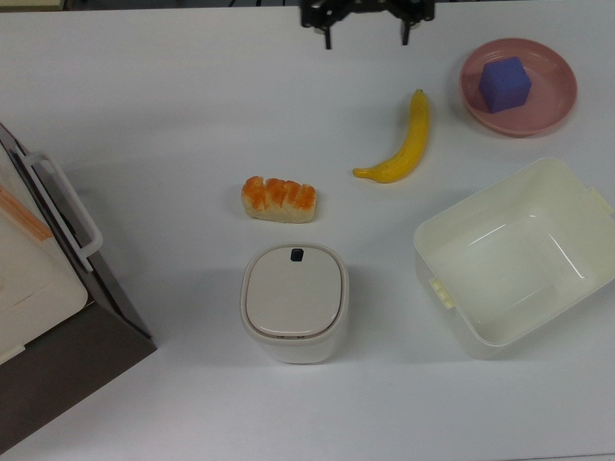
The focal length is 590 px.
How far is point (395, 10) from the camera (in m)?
0.645
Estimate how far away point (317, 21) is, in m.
0.659
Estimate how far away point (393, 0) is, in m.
0.637
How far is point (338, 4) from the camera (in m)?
0.652
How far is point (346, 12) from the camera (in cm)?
63.8
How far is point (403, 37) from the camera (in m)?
0.697
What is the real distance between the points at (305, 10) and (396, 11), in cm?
9.9
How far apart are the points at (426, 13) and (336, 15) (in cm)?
10.2
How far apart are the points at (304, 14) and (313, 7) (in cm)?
1.4
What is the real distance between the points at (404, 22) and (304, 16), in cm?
11.3
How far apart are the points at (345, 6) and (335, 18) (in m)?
0.021
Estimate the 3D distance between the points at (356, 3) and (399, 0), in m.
0.059
